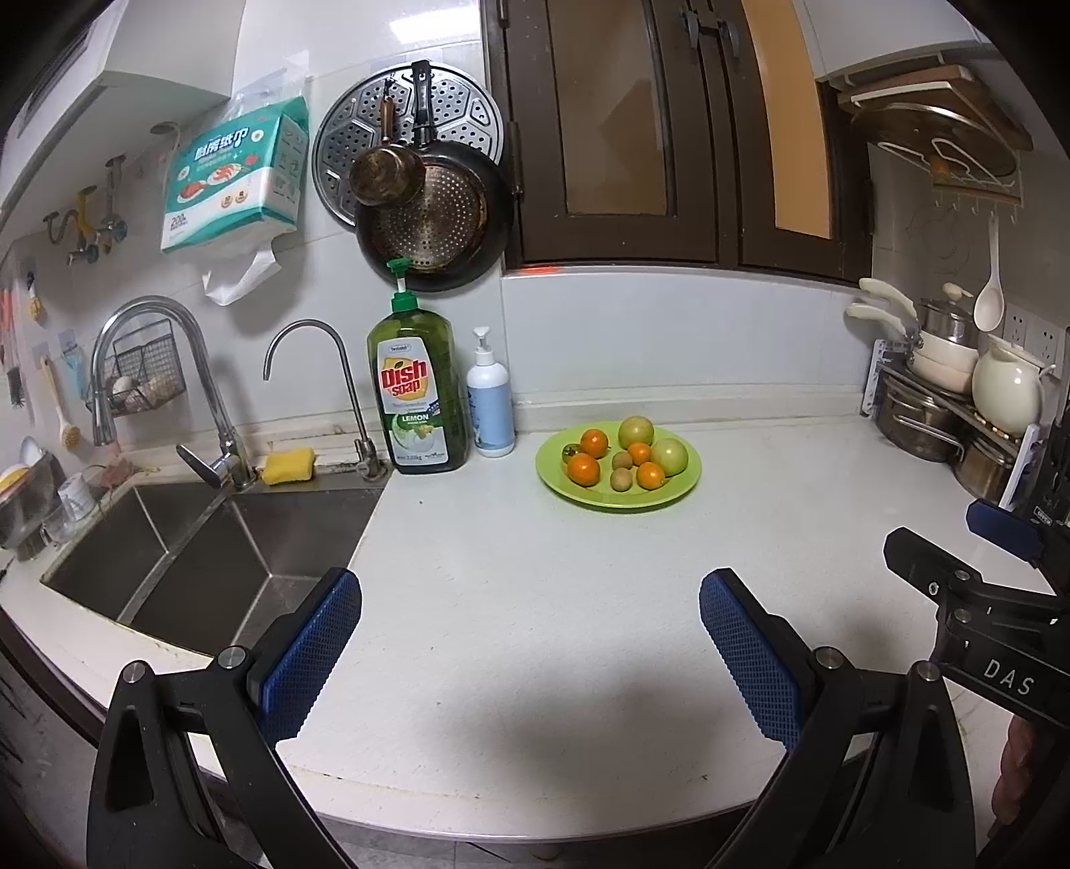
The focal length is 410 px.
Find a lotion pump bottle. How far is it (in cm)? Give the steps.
Position in the image: (490, 415)
Endpoints: (481, 326), (496, 457)
Apparent size = √((496 - 481)² + (457 - 326)²) = 132 px
True size ≈ 18.9 cm
Depth = focal length × true size / apparent size = 410 × 18.9 / 132 = 58.7 cm
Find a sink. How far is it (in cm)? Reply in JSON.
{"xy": [201, 555], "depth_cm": 49.9}
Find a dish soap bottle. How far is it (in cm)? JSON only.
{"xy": [418, 408], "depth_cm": 52.4}
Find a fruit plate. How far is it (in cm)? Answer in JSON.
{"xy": [619, 499], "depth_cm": 47.0}
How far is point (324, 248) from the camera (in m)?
0.525
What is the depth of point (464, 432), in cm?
59.5
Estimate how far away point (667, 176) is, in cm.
55.2
